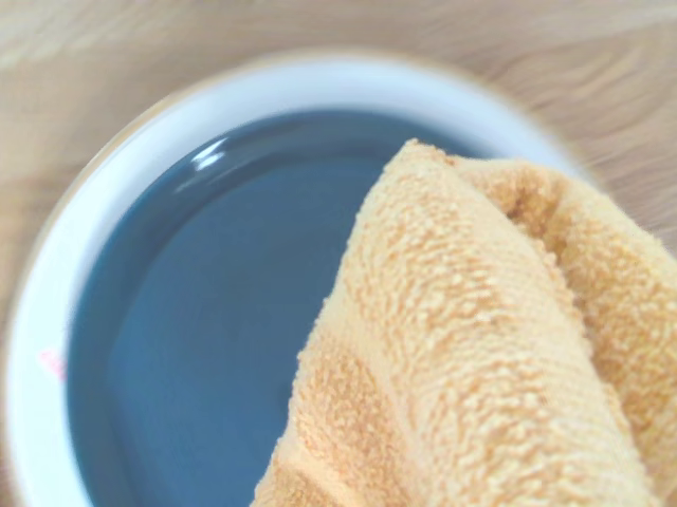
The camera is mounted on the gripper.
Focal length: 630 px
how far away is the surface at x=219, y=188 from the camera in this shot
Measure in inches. Around 10.6 inches.
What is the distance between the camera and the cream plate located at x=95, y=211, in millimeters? Around 267 millimeters.
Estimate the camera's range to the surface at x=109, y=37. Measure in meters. 0.281 meters from the camera.
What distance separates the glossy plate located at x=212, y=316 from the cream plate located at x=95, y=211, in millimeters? I get 66 millimeters.
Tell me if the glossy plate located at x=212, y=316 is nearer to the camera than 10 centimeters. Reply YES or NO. NO
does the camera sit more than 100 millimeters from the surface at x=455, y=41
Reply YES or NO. YES
